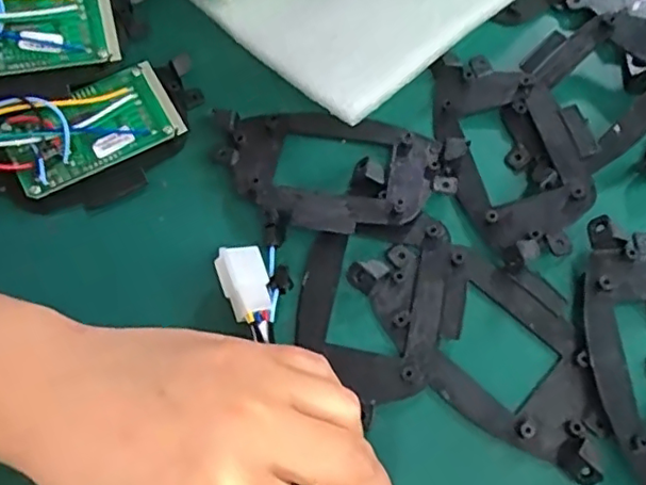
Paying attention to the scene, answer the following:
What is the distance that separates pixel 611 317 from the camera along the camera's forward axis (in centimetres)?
28.1

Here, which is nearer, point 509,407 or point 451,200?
point 509,407

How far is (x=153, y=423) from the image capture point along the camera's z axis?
7.87 inches

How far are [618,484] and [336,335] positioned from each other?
12.6 centimetres

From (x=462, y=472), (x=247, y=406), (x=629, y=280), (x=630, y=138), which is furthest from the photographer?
(x=630, y=138)

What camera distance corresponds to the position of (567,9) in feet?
1.183

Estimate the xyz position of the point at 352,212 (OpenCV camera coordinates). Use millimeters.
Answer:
(14, -14, 299)

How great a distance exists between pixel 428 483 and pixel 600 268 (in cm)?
12.3

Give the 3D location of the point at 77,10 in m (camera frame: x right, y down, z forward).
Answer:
(-0.127, -0.120, 0.332)

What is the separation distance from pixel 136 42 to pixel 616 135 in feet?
0.818

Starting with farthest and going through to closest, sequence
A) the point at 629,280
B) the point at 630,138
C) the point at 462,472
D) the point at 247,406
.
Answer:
the point at 630,138, the point at 629,280, the point at 462,472, the point at 247,406

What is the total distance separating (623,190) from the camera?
0.314 meters

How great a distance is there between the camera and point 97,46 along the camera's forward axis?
0.329m

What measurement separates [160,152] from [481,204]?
0.524 ft

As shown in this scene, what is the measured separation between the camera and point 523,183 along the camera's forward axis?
315 millimetres

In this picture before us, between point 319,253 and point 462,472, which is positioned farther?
point 319,253

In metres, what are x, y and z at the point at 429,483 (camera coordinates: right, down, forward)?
(0.043, 0.097, 0.257)

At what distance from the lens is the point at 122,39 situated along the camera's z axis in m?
0.336

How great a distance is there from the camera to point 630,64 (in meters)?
0.343

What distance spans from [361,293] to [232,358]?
0.084m

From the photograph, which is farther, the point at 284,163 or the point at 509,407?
the point at 284,163

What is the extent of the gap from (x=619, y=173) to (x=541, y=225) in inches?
2.27

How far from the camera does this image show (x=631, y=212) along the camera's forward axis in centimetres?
30.8
